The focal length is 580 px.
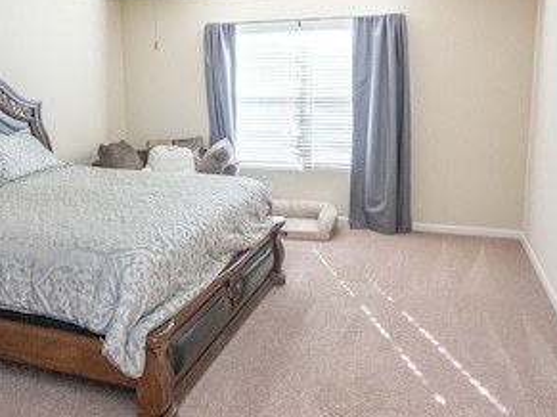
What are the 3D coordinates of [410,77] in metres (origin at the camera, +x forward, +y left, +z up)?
(5.51, -1.20, 1.22)

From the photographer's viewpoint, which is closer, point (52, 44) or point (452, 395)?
point (452, 395)

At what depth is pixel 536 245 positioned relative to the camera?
4.81m

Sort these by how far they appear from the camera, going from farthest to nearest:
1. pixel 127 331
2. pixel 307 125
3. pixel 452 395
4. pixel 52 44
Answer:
pixel 307 125
pixel 52 44
pixel 452 395
pixel 127 331

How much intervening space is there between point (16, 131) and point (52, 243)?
221 centimetres

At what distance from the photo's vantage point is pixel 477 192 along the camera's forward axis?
5598 millimetres

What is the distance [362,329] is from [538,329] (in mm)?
1015

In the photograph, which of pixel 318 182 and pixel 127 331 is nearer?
pixel 127 331

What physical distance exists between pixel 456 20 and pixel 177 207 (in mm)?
3408

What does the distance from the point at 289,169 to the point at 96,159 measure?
6.47 feet

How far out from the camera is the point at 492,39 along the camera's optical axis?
527cm

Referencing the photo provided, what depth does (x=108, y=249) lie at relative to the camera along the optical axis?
2.57 m

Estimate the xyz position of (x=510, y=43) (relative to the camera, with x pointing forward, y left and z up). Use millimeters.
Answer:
(5240, -1975, 1446)

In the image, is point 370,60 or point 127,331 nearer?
point 127,331

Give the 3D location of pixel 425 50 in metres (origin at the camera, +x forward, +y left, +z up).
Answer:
(5.44, -1.32, 1.45)

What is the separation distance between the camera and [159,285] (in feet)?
8.67

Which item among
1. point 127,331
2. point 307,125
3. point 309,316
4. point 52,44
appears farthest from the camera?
point 307,125

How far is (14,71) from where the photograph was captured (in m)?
4.62

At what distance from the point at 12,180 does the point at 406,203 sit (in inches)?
139

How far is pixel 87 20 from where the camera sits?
553 centimetres

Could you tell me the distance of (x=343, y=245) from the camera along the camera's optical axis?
5.32m

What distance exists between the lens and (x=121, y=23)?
20.0 ft

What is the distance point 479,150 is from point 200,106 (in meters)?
2.76
